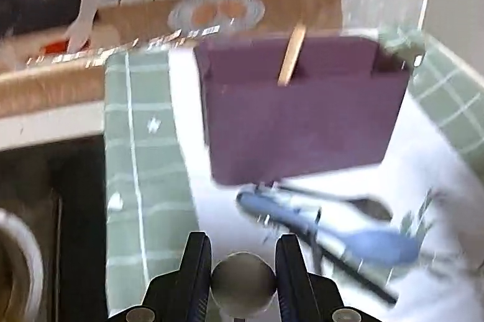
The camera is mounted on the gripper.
**Question:** Between the blue spoon at (358,241) and the small metal spoon at (242,280), which has the smaller pixel column number, counting from the image's left edge: the small metal spoon at (242,280) or the blue spoon at (358,241)?
**Answer:** the small metal spoon

**Question:** If the arms must not cross, with one working from the image's left and the other from its right, which object goes to the right arm, the blue spoon at (358,241) or the small metal spoon at (242,280)?
**Answer:** the blue spoon

**Question:** Were both items moved onto the same ray from the camera without changing their distances, which would be the occluded one, the blue spoon at (358,241) or the small metal spoon at (242,280)?
**Answer:** the blue spoon

